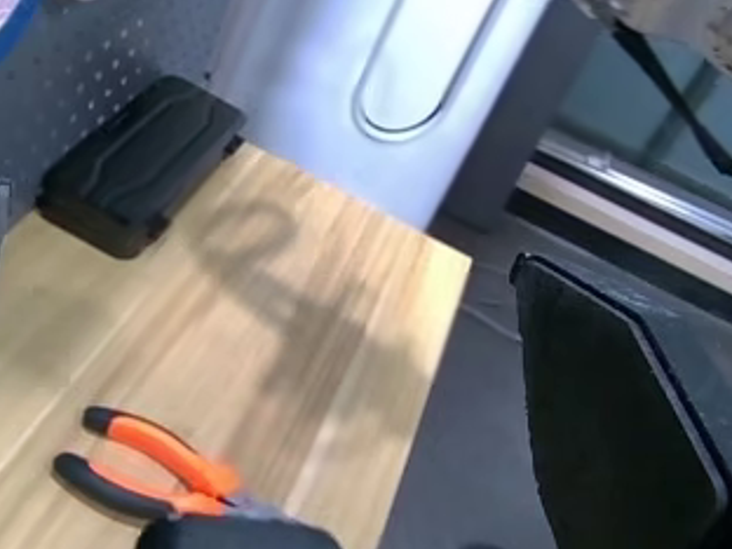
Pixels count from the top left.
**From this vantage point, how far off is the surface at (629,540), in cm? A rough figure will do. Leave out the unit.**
10

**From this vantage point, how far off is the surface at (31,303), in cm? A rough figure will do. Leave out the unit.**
55

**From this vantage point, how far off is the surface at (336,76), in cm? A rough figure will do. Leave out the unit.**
105

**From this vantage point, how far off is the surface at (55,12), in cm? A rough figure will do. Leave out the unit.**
47

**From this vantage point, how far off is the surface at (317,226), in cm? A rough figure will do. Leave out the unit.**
69

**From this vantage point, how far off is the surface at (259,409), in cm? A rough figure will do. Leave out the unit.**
53

